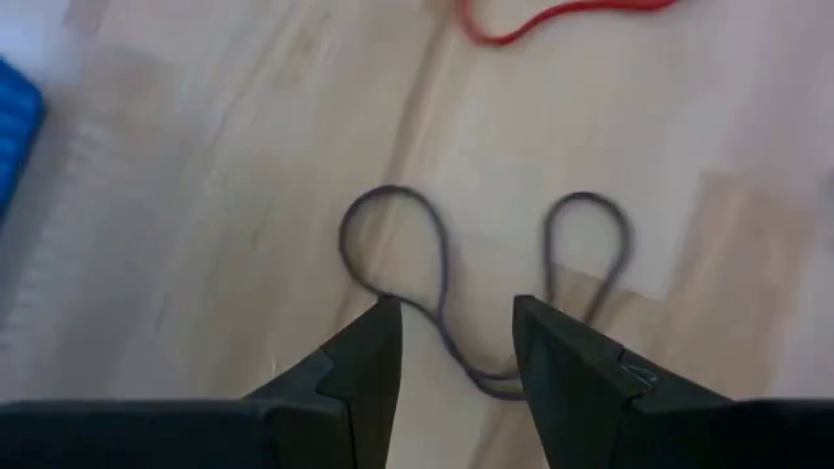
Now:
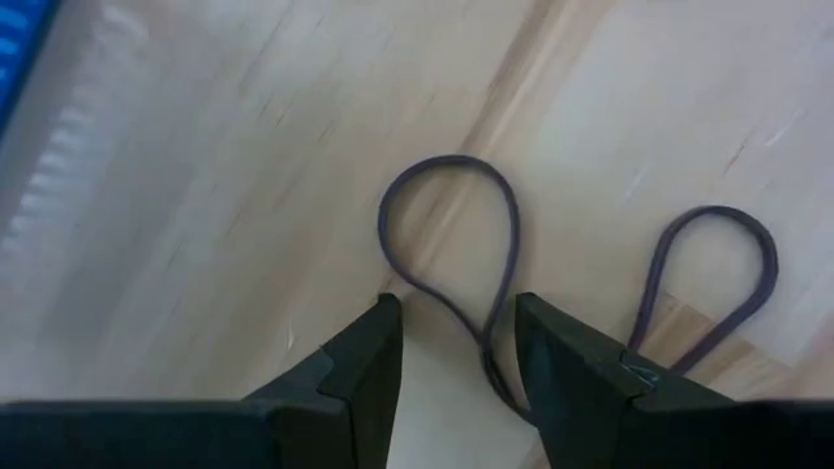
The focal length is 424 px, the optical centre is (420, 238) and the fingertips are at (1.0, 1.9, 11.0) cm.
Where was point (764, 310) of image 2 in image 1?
[632, 264]
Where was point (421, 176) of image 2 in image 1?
[365, 204]
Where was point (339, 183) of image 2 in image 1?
[298, 220]
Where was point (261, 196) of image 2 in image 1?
[234, 241]
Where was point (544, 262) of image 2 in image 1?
[467, 255]
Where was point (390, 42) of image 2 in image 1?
[316, 115]
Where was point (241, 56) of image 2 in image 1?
[200, 143]
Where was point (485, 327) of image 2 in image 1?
[437, 312]
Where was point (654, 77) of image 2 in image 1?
[512, 111]
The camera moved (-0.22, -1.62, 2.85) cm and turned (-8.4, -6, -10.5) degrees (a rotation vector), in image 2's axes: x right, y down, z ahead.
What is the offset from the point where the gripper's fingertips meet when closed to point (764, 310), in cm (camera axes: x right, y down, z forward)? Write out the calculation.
Match in image 1: (632, 264)
Lens distortion: small
Corrected for the turn = (632, 264) rotated by (8.4, 6, 10.5) degrees = (686, 246)
Shift in x = 686 - 764 = -78 px
Pixels from centre = 686 - 420 = 266 px
Depth = (focal length * move right - pixels from centre * move ahead) / shift = (424 * (-0.22) - 266 * 2.85) / (-78) = (-93.28 - 758.1) / (-78) = -851.38 / (-78) = 10.9 cm
Right of the camera: about 9.0 cm
Down from the camera: about 1.9 cm
Offset = (right, down, depth) - fingertips = (9.0, 1.9, 10.9) - (1.0, 1.9, 11.0) = (8.0, 0.0, -0.1) cm
Between the fingers? no
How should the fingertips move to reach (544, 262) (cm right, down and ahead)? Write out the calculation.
Match in image 1: (467, 255)
Lens distortion: small
Corrected for the turn = (467, 255) rotated by (8.4, 6, 10.5) degrees = (514, 205)
Shift in y = 205 - 262 = -57 px
Pixels from centre = 205 - 238 = -33 px
Depth = (focal length * move down - pixels from centre * move ahead) / shift = (424 * (-1.62) - (-33) * 2.85) / (-57) = (-686.88 - (-94.05)) / (-57) = -592.83 / (-57) = 10.4 cm
Right of the camera = (x - centre x) * depth / focal length = (544 - 420) * 10.4 / 424 = 3.0 cm
Down from the camera = (y - centre y) * depth / focal length = (262 - 238) * 10.4 / 424 = 0.6 cm
Offset = (right, down, depth) - fingertips = (3.0, 0.6, 10.4) - (1.0, 1.9, 11.0) = (2.0, -1.3, -0.6) cm
Between the fingers? maybe
